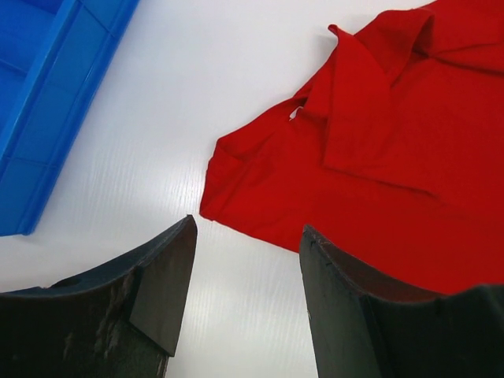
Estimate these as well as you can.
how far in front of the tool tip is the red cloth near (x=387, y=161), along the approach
approx. 15.5 cm

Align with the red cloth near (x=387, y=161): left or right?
right

